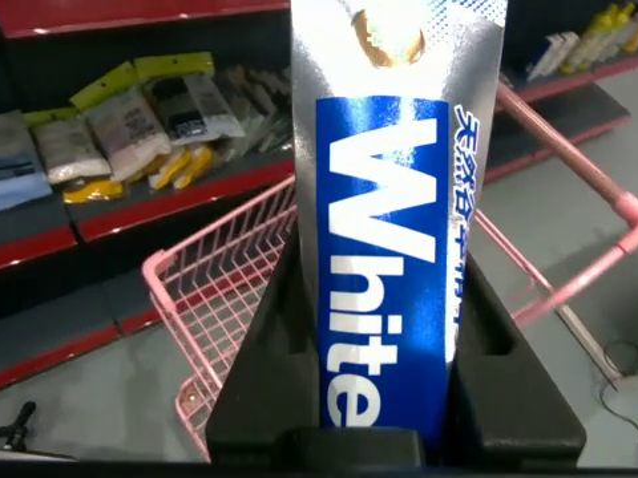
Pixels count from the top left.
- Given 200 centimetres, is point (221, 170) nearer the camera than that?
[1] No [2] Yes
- 2
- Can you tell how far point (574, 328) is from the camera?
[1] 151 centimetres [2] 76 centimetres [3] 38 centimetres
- 1
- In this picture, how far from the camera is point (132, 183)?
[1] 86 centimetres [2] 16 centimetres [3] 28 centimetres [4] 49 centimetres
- 1
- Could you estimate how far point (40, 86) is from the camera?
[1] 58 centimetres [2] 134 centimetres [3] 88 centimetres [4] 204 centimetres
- 3
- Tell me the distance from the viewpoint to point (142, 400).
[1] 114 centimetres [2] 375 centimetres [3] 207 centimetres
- 1
